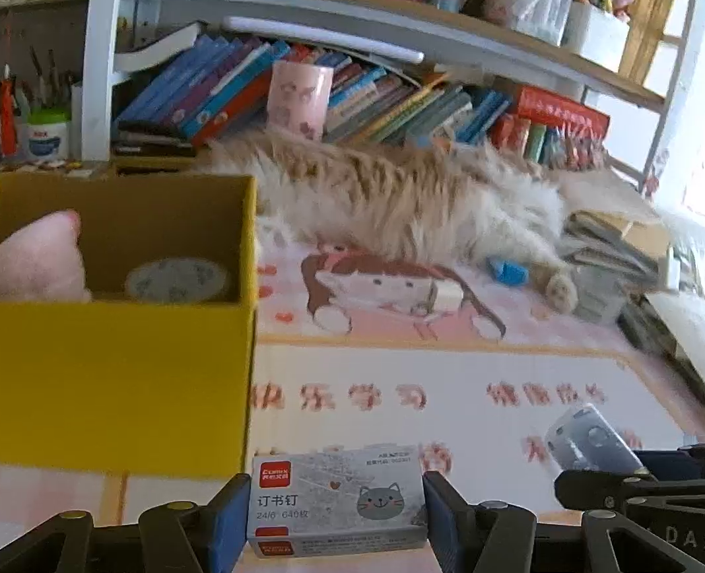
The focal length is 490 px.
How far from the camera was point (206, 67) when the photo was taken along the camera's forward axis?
0.678 meters

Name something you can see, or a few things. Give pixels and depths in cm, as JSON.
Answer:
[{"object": "small grey staple box", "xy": [337, 501], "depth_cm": 12.0}, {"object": "blue eraser", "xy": [509, 270], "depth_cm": 58.5}, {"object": "fluffy cat", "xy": [405, 199], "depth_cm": 56.0}, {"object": "yellow cardboard box", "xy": [68, 384], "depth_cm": 20.6}, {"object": "pink plush toy", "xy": [32, 265], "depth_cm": 26.0}, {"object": "white eraser", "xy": [448, 293], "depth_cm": 48.0}]

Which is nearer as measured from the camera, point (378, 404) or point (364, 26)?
point (378, 404)

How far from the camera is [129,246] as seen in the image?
386 millimetres

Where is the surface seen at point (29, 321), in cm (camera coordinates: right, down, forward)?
(-14.4, 1.1, 18.6)

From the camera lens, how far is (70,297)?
0.284m

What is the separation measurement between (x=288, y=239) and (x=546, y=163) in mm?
499

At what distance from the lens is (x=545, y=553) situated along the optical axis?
0.080 m

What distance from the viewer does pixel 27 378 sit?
19.9cm

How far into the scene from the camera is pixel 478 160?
67.2cm

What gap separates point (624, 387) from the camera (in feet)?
1.438

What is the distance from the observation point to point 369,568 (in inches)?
8.91

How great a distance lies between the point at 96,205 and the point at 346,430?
26.9 centimetres

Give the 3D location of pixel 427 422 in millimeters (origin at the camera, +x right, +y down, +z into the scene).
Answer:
(54, 96, 340)

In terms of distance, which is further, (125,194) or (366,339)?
(366,339)

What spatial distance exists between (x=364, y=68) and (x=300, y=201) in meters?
0.310

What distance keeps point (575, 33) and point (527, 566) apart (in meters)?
0.803

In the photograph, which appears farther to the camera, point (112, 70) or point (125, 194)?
point (112, 70)
